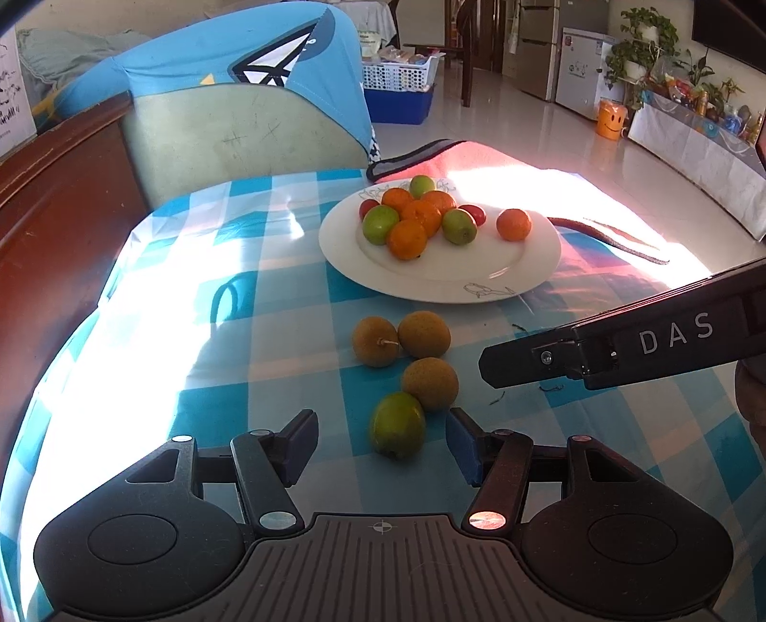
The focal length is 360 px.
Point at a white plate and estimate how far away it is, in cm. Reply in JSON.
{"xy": [493, 268], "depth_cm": 26.4}
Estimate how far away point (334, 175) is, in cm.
41.4
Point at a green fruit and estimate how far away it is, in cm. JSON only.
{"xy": [397, 424], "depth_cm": 16.1}
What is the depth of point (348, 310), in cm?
24.6
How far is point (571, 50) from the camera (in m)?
1.843
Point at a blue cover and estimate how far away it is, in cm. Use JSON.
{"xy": [301, 48], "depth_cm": 30.8}
